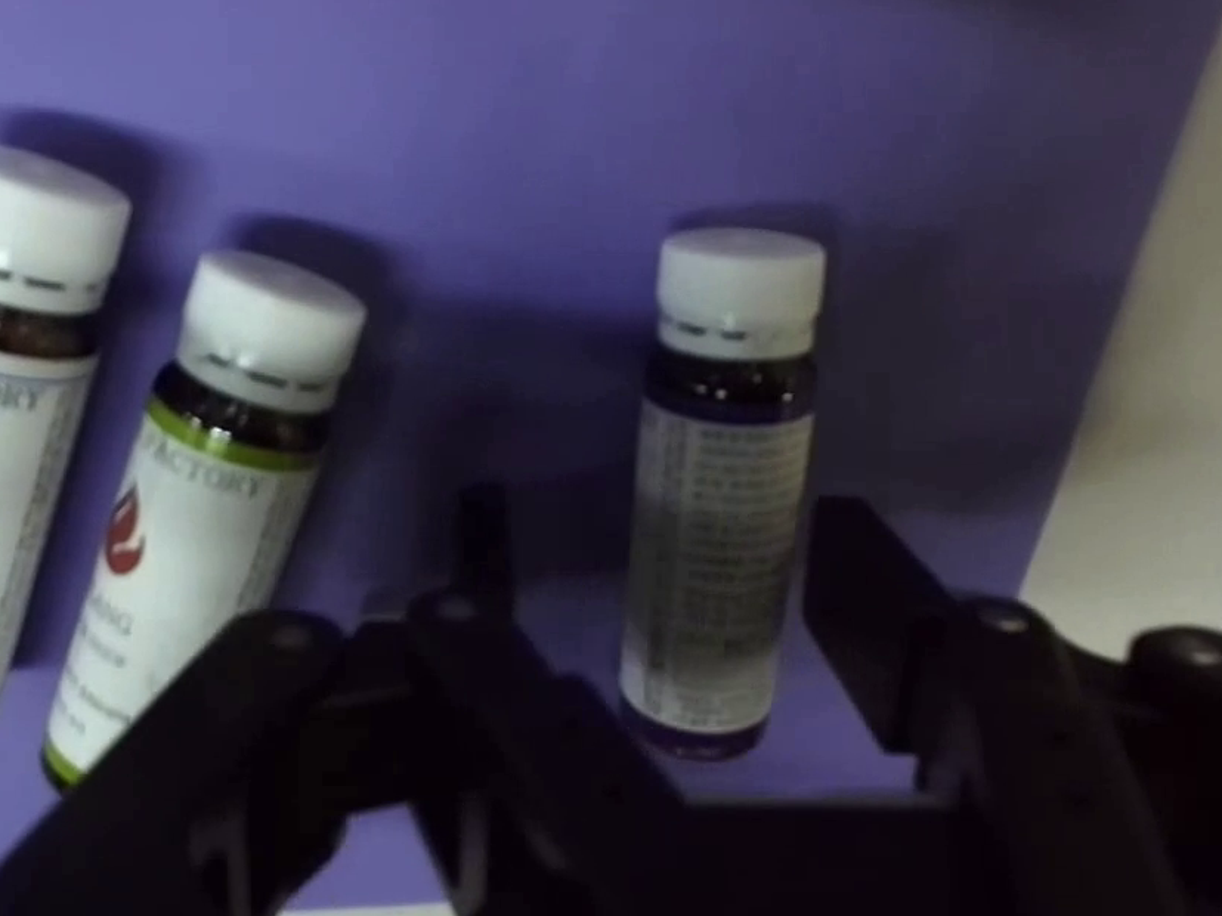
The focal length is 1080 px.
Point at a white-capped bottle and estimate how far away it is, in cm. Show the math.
Pixel: (223, 463)
Edge pixels: (113, 505), (285, 561)
Size in pixels = √((285 - 113)² + (561 - 505)²) = 181 px
Physical size ≈ 2.4 cm
Distance from the camera = focal length × physical size / size in pixels = 1080 × 2.4 / 181 = 14.3 cm
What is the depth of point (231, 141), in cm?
14.4
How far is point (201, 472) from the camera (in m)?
0.14
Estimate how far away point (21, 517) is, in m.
0.14
